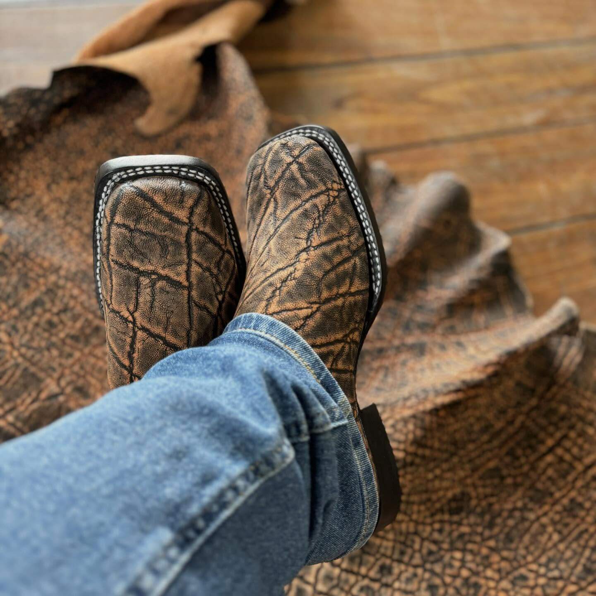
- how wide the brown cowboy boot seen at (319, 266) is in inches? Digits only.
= 4.1
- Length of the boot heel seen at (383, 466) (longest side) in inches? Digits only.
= 3.2
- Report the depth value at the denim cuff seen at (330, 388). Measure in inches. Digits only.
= 22.1
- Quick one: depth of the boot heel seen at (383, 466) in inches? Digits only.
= 23.7
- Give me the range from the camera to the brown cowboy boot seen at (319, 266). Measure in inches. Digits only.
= 25.1
